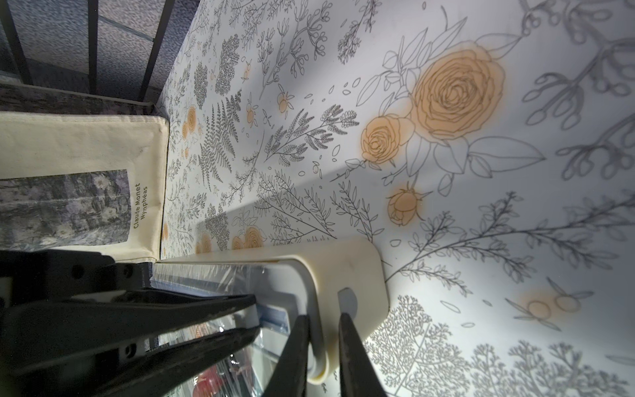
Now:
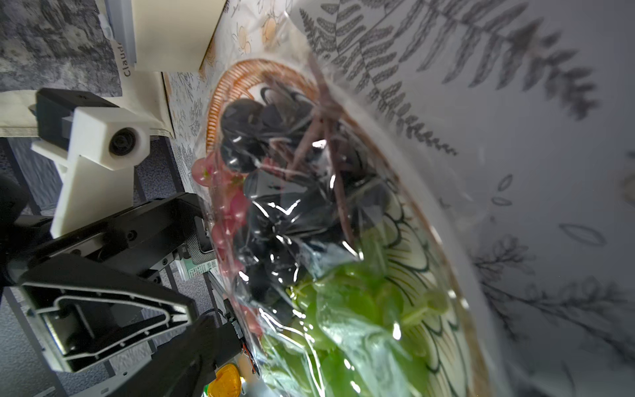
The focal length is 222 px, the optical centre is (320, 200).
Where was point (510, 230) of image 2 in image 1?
out of view
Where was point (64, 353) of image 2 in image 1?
out of view
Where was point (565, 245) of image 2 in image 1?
out of view
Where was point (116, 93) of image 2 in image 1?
[123, 240]
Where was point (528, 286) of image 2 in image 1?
out of view
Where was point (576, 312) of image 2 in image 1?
out of view
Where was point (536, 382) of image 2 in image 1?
out of view
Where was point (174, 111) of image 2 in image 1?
[167, 252]
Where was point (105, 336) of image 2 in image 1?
out of view
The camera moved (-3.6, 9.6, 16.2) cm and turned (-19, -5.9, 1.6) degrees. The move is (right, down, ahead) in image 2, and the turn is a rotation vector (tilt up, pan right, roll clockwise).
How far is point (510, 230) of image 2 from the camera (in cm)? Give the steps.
In image 1: out of view, so can't triangulate
Estimated depth ≈ 6.8 cm
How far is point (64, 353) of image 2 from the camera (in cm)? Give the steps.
In image 1: out of view, so can't triangulate
Estimated depth ≈ 12.0 cm
